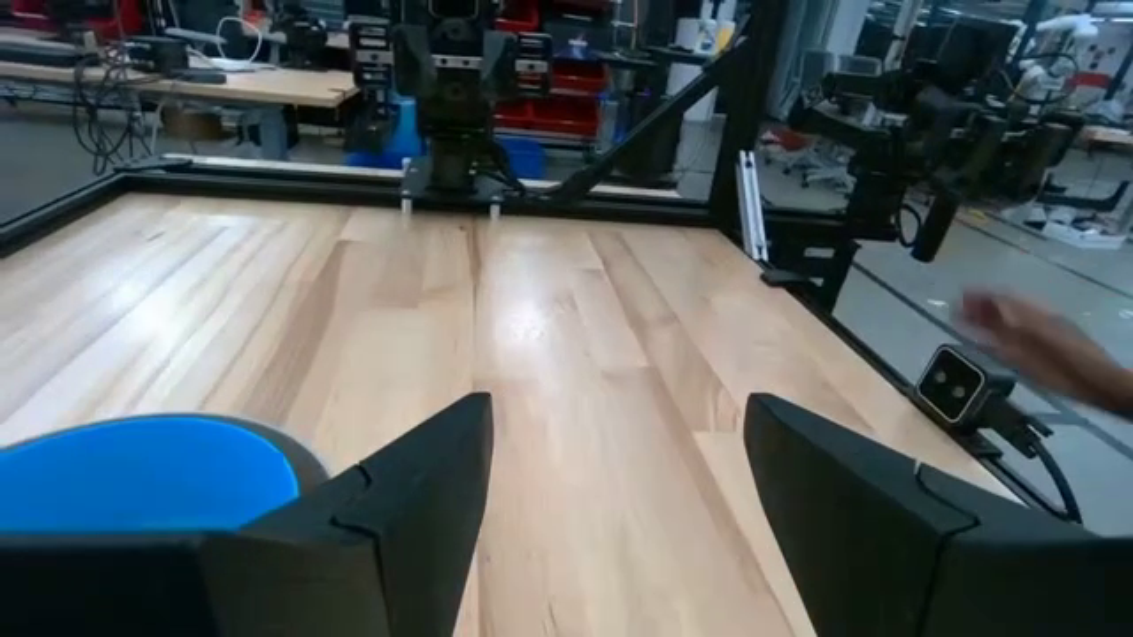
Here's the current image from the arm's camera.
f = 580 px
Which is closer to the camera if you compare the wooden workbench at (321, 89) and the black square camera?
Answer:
The black square camera
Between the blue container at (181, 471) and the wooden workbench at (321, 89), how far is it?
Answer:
84.5 inches
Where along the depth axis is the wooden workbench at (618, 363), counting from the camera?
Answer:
17.3 inches
